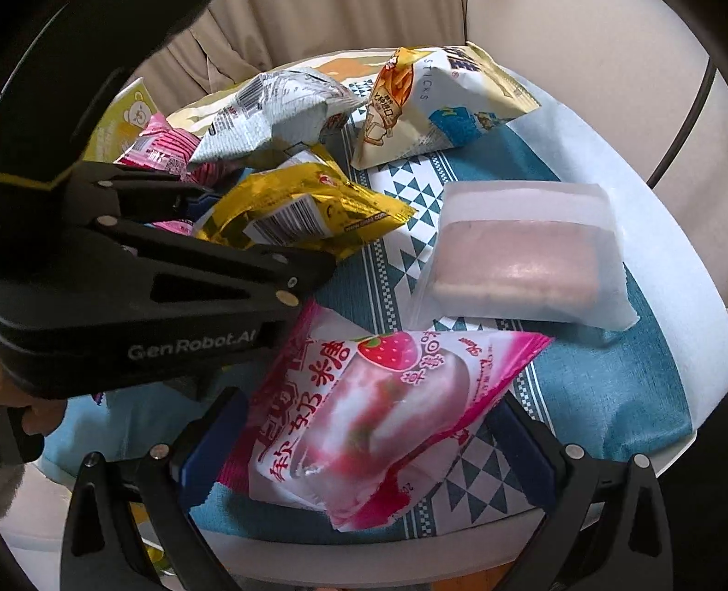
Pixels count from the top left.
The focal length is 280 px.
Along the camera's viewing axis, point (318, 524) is 9 cm out.
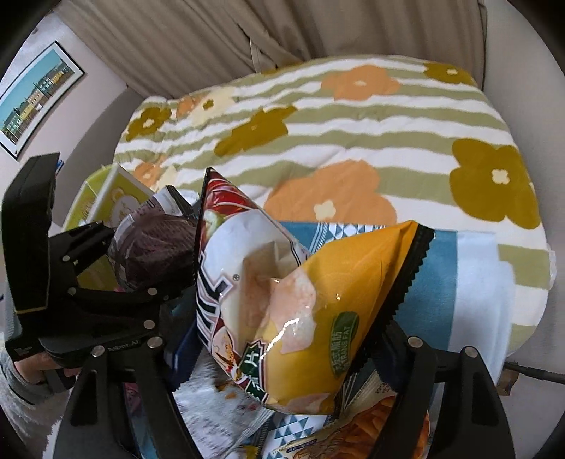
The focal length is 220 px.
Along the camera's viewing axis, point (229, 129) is 71 cm out.
